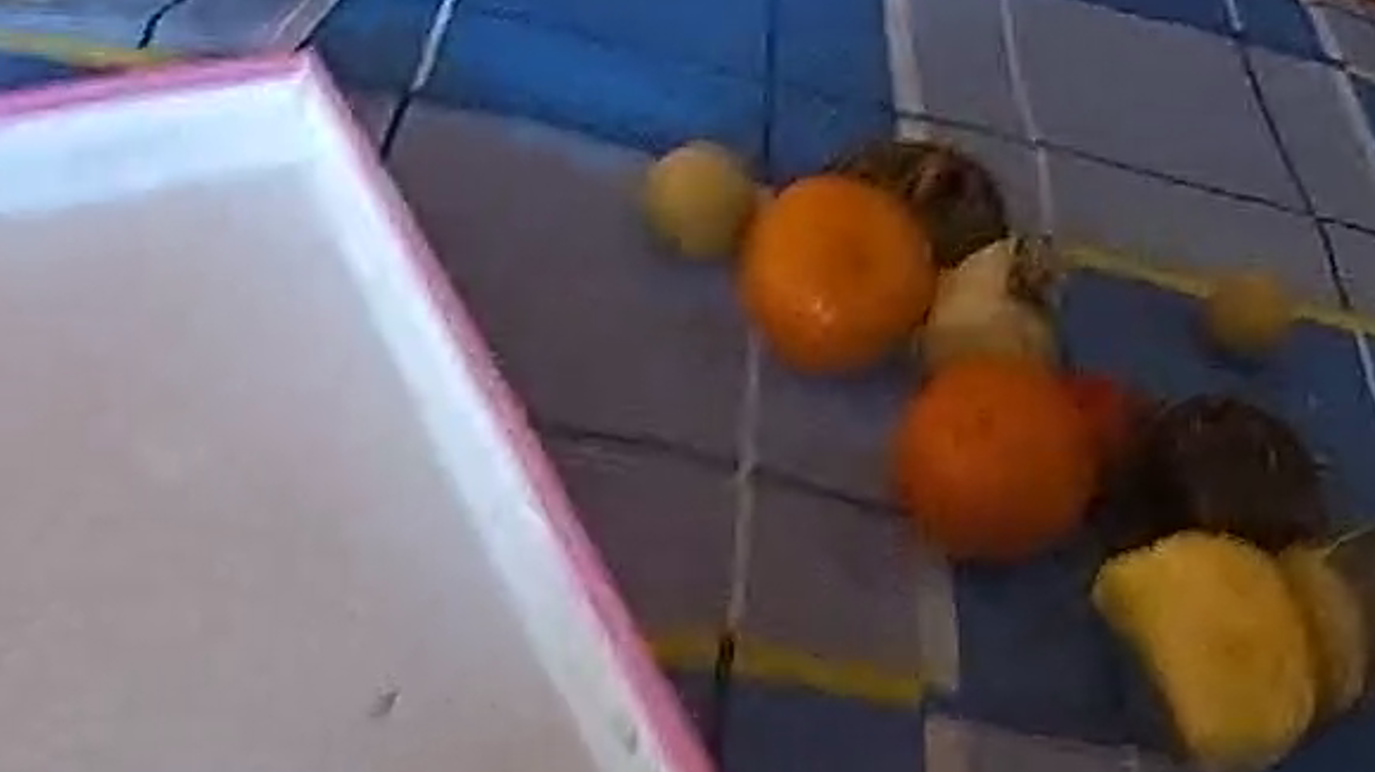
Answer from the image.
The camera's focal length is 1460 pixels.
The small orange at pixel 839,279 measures 4.2cm across.
